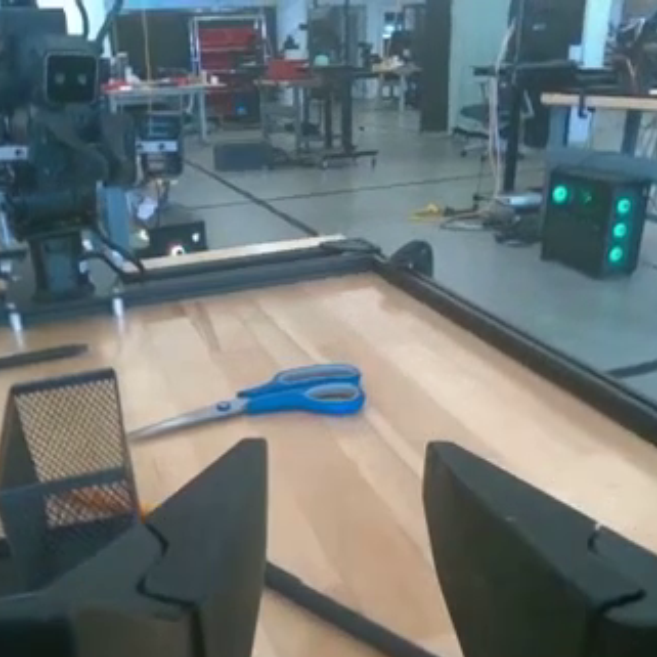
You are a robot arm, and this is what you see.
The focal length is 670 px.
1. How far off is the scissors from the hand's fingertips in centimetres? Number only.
41.1
